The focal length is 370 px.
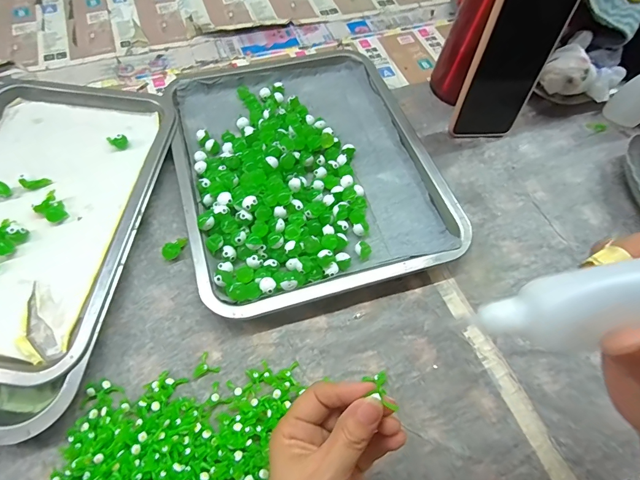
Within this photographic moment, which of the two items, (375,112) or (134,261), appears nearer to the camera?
(134,261)

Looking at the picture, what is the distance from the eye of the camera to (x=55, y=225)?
336mm

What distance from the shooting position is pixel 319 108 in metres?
0.45

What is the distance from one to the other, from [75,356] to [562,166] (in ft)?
1.73

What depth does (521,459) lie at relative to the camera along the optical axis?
0.29 meters

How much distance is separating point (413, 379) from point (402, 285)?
0.08 metres

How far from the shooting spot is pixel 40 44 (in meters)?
0.45

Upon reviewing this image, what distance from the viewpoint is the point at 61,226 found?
33.7cm

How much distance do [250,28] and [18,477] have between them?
0.55m

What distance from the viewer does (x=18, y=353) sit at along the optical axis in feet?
0.90

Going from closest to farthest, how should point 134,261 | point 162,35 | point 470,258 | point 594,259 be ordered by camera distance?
point 594,259 < point 134,261 < point 470,258 < point 162,35

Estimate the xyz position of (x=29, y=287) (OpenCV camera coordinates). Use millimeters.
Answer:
(-256, 42, 305)

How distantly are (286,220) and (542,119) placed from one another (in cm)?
36.6

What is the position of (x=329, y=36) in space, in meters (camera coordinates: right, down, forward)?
(0.011, -0.290, 0.525)

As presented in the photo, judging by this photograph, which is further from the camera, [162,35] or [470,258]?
[162,35]

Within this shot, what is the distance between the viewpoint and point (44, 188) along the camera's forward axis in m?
0.35

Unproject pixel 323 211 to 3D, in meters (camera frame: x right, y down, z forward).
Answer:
(0.002, -0.028, 0.367)

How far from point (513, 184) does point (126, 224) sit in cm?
41.0

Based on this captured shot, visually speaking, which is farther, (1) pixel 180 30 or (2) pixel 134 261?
(1) pixel 180 30

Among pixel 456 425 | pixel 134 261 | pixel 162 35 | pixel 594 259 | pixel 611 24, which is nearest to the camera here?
pixel 594 259

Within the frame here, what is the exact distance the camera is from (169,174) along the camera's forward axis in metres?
0.38

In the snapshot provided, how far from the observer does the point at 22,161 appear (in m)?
0.36

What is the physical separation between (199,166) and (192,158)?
0.55 inches
